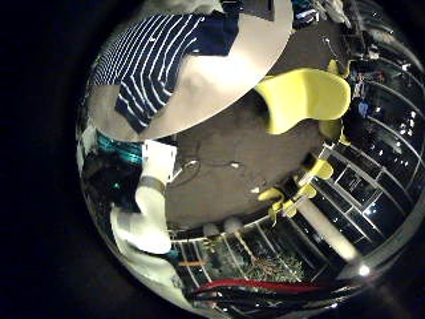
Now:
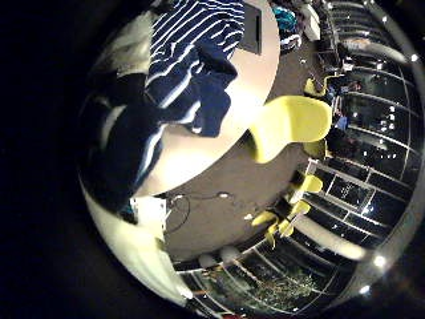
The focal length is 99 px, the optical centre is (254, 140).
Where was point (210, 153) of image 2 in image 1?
[221, 98]
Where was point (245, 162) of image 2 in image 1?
[259, 135]
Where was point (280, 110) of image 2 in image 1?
[298, 82]
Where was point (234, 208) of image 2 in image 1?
[243, 179]
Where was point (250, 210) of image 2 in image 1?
[258, 184]
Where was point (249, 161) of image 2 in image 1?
[262, 134]
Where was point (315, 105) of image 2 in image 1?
[335, 82]
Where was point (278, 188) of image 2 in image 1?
[288, 167]
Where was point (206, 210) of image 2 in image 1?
[217, 177]
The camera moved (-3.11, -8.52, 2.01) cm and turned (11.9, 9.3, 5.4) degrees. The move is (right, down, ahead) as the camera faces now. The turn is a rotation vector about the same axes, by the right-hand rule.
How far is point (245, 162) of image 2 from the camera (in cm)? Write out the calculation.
In image 1: (259, 135)
Lens distortion: small
With the camera's turn undone = (259, 135) rotated by (-11.9, -9.3, -5.4) degrees = (243, 156)
Shift in y = 156 - 162 = -6 px, too small to triangulate
Depth by eye ≈ 133.9 cm
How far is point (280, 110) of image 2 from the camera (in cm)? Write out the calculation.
In image 1: (298, 82)
Lens distortion: too large to triangulate
Depth by eye ≈ 83.5 cm
